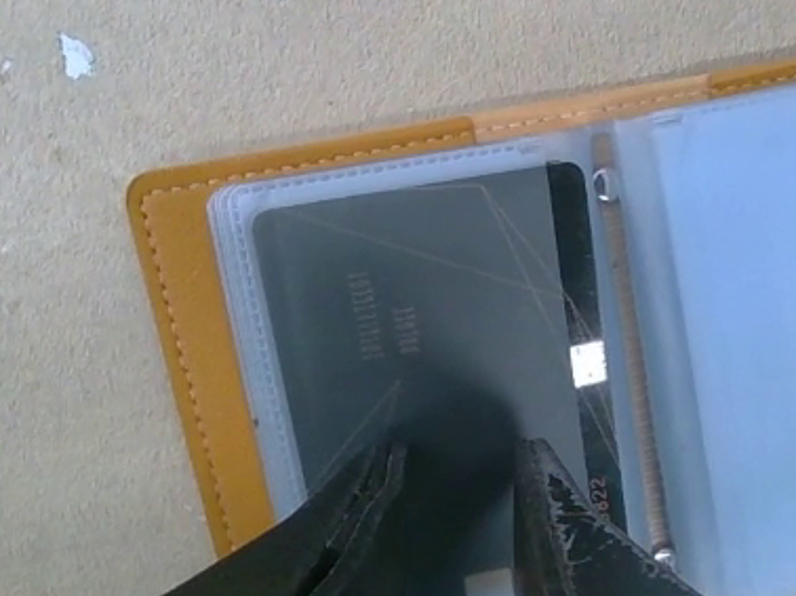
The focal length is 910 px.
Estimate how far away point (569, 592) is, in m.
0.083
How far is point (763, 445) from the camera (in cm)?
16.0
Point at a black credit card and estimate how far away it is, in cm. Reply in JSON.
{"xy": [434, 279], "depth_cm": 14.7}
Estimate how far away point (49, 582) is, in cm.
16.0
